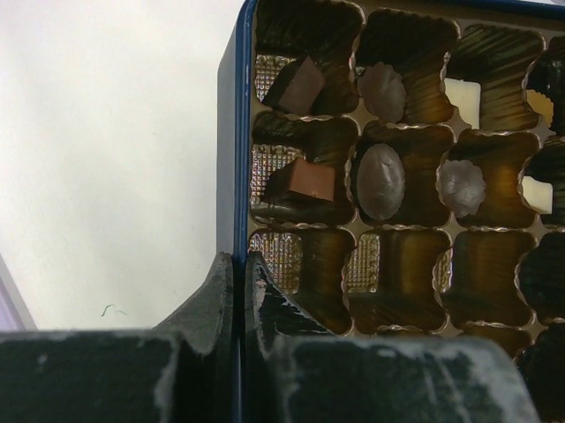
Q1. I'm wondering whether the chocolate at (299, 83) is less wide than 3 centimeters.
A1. yep

